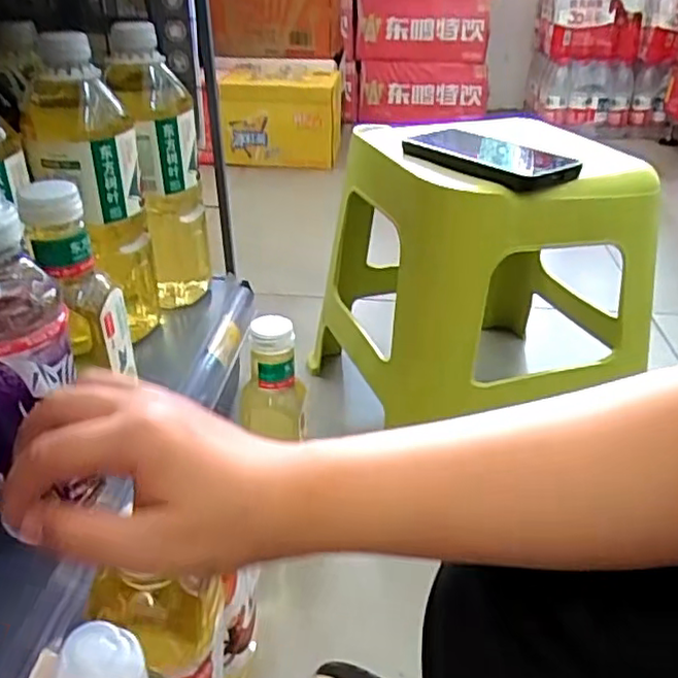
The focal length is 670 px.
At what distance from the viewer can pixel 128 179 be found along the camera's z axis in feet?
1.957

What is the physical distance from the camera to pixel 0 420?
1.308 feet

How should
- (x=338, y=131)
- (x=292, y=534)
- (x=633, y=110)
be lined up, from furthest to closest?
1. (x=633, y=110)
2. (x=338, y=131)
3. (x=292, y=534)

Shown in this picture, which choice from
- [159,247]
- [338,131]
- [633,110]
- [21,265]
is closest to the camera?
[21,265]

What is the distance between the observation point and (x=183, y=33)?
26.19 inches

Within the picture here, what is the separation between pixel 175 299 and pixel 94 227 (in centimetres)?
15.2

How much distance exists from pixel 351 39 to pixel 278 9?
29.9cm

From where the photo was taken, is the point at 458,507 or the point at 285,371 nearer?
the point at 458,507

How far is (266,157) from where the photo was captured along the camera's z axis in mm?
1559

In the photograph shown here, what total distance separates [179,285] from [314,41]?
1.124 m

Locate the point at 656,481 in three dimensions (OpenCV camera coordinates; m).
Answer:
(0.132, 0.059, 0.278)

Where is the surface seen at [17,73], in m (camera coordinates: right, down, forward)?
(-0.293, -0.241, 0.610)

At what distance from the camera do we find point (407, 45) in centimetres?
178.8

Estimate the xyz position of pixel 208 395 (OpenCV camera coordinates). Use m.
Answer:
(-0.128, 0.055, 0.661)

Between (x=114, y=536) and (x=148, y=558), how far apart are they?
16 mm

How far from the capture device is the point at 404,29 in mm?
1769

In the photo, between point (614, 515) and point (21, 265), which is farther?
point (21, 265)

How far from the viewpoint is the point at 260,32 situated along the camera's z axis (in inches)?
63.89

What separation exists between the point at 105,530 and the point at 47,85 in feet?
1.428

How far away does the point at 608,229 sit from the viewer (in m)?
0.613

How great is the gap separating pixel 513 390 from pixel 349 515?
0.407 m

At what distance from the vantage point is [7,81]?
589 mm
